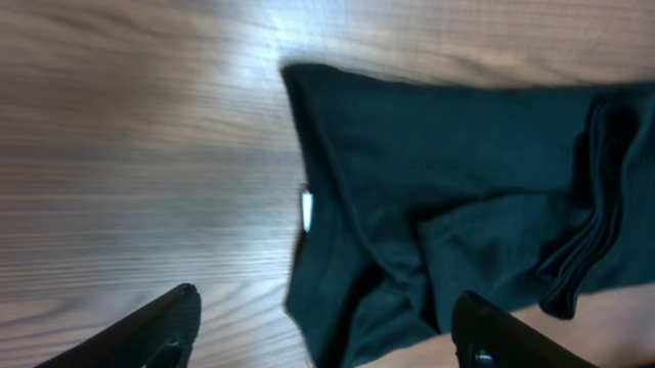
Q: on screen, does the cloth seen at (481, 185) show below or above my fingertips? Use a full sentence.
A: The cloth seen at (481, 185) appears above the fingertips in the picture.
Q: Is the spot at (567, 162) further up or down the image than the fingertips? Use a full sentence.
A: In the image, the spot at (567, 162) appears further up.
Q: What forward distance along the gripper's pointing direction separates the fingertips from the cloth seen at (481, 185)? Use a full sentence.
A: Measured along the approach axis, the fingertips are short of the cloth seen at (481, 185) by 143 millimetres.
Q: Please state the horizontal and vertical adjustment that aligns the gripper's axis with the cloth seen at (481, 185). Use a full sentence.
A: Aligning the claw with the cloth seen at (481, 185) in the tool frame takes 110 millimetres right and 33 millimetres down.
